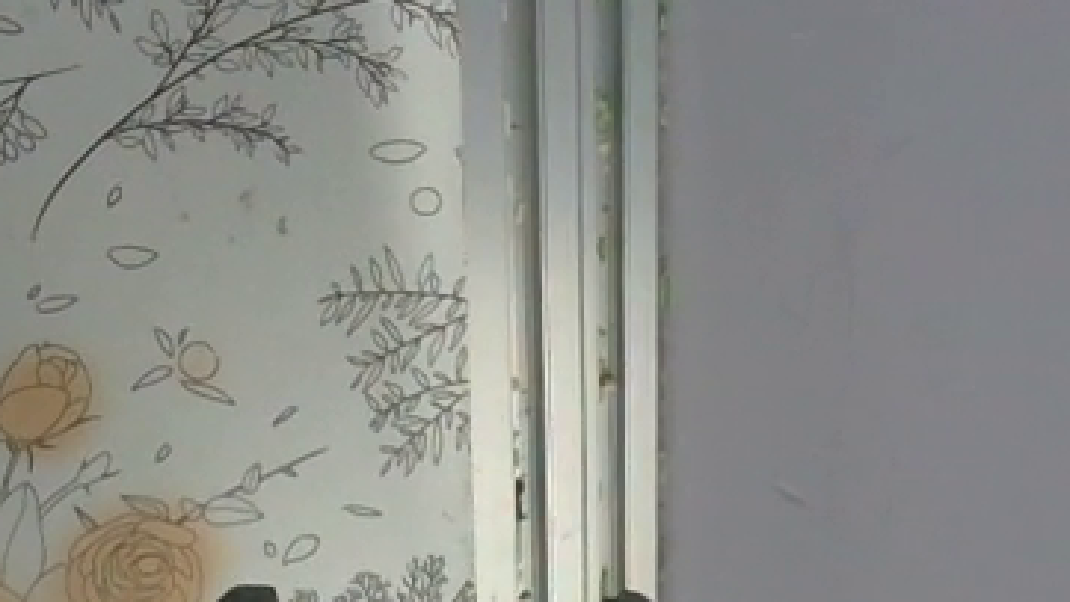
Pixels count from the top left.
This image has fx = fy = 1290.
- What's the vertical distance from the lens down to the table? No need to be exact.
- 243 millimeters.
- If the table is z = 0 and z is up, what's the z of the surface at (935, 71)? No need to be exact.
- 55 millimeters.
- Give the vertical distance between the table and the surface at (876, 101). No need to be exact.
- 40 millimeters.
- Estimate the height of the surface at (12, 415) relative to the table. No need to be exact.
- 0 millimeters.
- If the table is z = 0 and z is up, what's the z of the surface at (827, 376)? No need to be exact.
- 28 millimeters.
